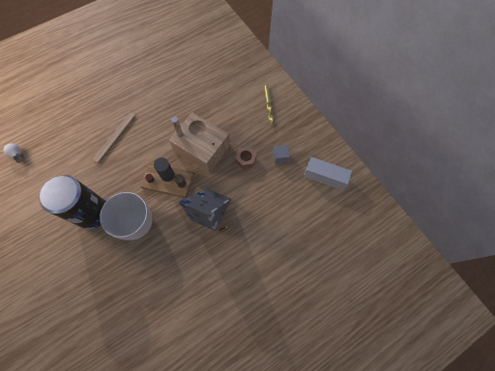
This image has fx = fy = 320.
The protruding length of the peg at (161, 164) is 5.3 centimetres.
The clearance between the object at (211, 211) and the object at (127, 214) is 6.6 centimetres.
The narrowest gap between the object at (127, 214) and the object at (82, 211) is 1.4 centimetres.
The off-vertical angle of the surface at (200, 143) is 90°.
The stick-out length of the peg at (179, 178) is 2.8 centimetres.
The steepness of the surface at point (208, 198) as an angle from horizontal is 59°.
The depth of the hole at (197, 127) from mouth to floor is 1.1 centimetres.
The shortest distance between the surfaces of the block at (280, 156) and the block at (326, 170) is 4.0 centimetres.
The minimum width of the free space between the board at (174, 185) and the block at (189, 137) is 1.7 centimetres.
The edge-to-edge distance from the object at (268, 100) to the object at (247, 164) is 7.2 centimetres.
